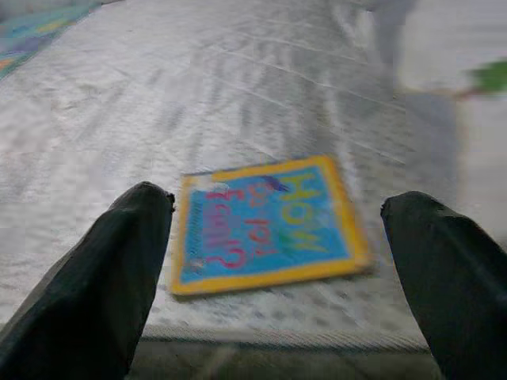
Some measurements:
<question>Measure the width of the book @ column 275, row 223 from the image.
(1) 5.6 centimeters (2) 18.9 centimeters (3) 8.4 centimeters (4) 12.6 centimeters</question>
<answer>2</answer>
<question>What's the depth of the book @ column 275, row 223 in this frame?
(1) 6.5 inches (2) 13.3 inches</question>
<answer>2</answer>
